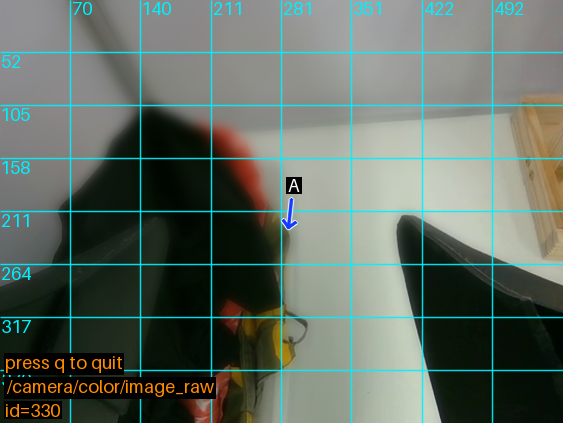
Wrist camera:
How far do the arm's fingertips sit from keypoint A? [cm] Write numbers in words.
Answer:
thirty centimetres
